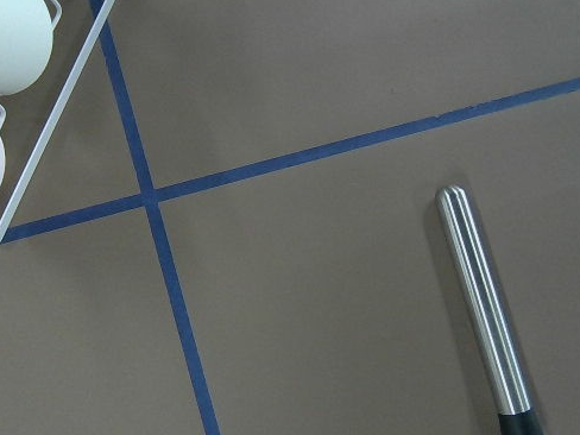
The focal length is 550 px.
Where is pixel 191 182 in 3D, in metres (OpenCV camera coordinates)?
(-0.074, -0.027, 0.418)

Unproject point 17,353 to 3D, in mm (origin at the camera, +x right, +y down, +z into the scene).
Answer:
(-193, 96, 392)

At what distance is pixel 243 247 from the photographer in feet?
1.370

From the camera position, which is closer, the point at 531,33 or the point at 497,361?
the point at 497,361

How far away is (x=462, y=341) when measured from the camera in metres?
0.428

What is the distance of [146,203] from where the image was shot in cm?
41.3

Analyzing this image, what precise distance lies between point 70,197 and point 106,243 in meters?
0.042

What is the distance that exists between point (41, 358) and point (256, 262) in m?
0.166

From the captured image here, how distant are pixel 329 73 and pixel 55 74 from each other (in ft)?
0.686

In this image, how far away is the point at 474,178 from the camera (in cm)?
44.3

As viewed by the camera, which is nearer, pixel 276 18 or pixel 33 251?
pixel 33 251

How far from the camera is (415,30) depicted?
450 mm

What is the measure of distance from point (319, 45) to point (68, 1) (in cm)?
19.5

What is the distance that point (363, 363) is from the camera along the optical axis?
0.419m

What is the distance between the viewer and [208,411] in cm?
40.3

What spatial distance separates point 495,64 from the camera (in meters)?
0.455

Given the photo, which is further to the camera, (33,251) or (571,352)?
(571,352)

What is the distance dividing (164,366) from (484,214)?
0.894 ft

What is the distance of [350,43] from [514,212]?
189 mm

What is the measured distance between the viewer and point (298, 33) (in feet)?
1.439

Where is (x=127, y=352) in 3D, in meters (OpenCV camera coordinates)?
(-0.117, 0.097, 0.401)
